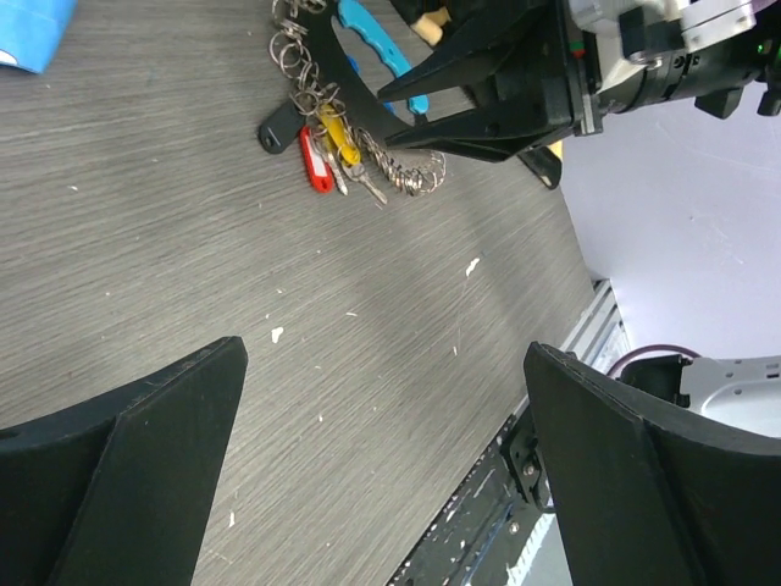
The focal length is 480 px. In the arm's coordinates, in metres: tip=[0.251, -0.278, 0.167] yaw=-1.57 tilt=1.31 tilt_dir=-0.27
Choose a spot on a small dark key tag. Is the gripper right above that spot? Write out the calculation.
Small dark key tag: at (281, 128)
Spot straight below the gripper: (181, 387)
Error right in the image ≈ 0.039 m
Error up in the image ≈ 0.176 m
Image right, in the arm's axes = (cos(yaw), sin(yaw)) = (cos(-1.57), sin(-1.57)) = (0.001, -1.000)
Image up, in the arm's axes = (-sin(yaw), cos(yaw)) = (1.000, 0.001)
Move = error right × image right + error up × image up = 0.039 × (0.001, -1.000) + 0.176 × (1.000, 0.001) = (0.176, -0.039) m
New position = tip + move = (0.251, -0.278) + (0.176, -0.039) = (0.427, -0.317) m
Distance to move = √(0.176² + (-0.039)²) = 0.180 m
Lined up (within 0.02 m)? 0.180 ≥ 0.02, so no
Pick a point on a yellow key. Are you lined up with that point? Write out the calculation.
Yellow key: at (332, 121)
Spot straight below the gripper: (181, 387)
Error right in the image ≈ 0.078 m
Error up in the image ≈ 0.201 m
Image right, in the arm's axes = (cos(yaw), sin(yaw)) = (cos(-1.57), sin(-1.57)) = (0.001, -1.000)
Image up, in the arm's axes = (-sin(yaw), cos(yaw)) = (1.000, 0.001)
Move = error right × image right + error up × image up = 0.078 × (0.001, -1.000) + 0.201 × (1.000, 0.001) = (0.201, -0.078) m
New position = tip + move = (0.251, -0.278) + (0.201, -0.078) = (0.452, -0.356) m
Distance to move = √(0.201² + (-0.078)²) = 0.216 m
Lined up (within 0.02 m)? 0.216 ≥ 0.02, so no
